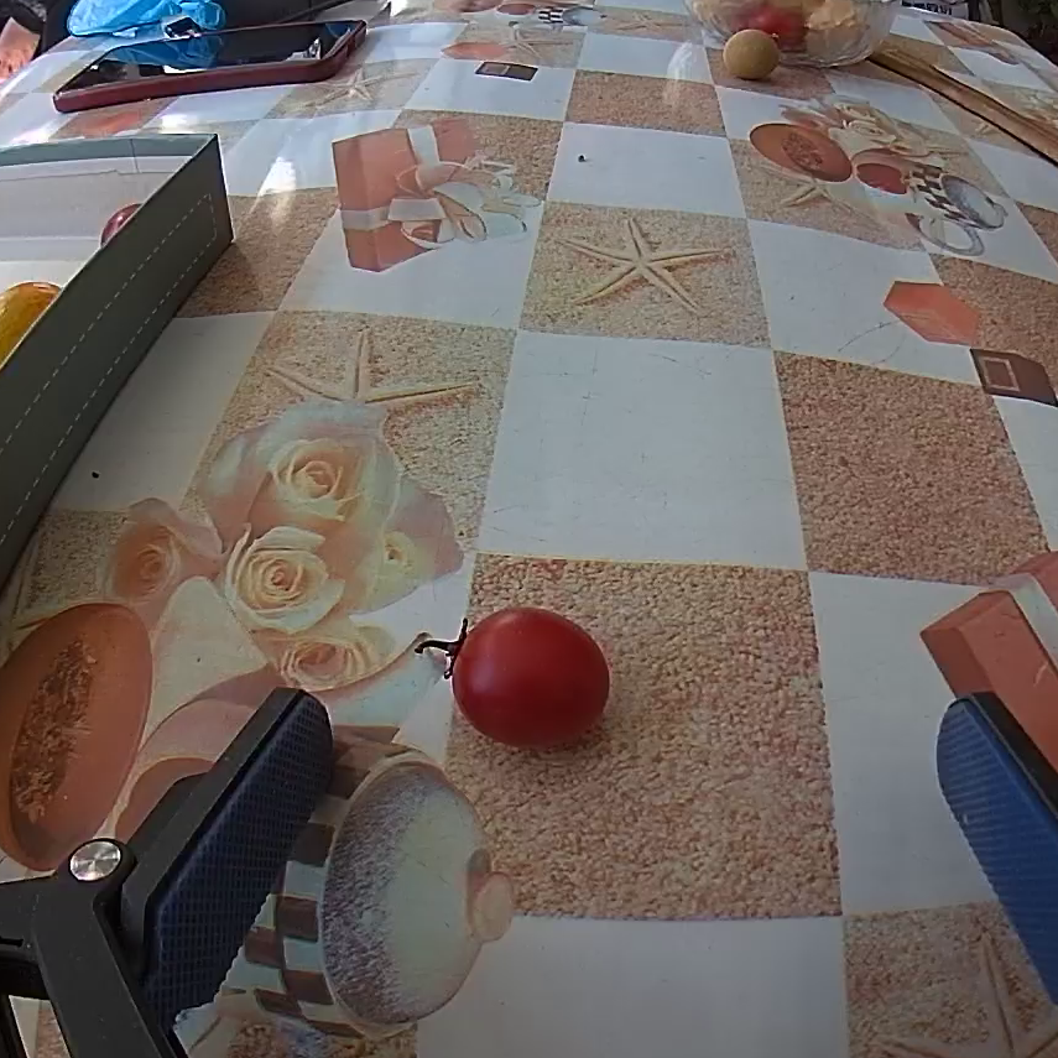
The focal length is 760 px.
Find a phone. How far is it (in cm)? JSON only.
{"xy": [283, 53], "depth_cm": 29.1}
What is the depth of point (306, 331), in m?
0.17
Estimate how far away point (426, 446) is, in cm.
15.4
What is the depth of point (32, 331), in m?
0.12
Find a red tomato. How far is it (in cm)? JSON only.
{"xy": [531, 679], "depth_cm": 10.6}
